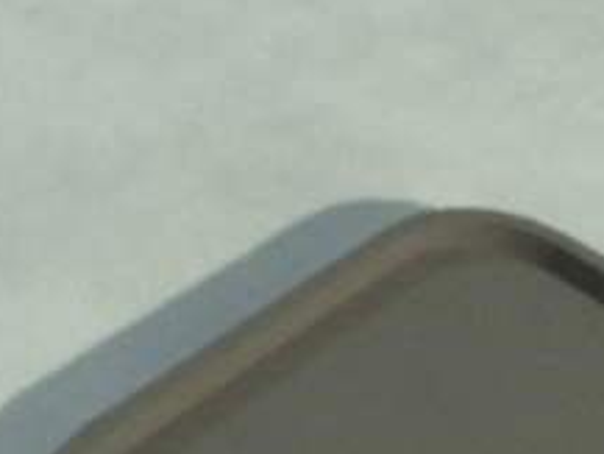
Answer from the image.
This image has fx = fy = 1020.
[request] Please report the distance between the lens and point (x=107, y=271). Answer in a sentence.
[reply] Point (x=107, y=271) appears at a camera distance of 209 mm.
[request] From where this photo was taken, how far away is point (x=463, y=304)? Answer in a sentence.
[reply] The distance between the lens and point (x=463, y=304) is 205 mm.
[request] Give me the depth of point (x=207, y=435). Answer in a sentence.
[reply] From where the picture was taken, point (x=207, y=435) is about 176 mm away.
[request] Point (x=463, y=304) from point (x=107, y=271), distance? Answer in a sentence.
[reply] As the crow flies, point (x=463, y=304) to point (x=107, y=271) is 71 mm.
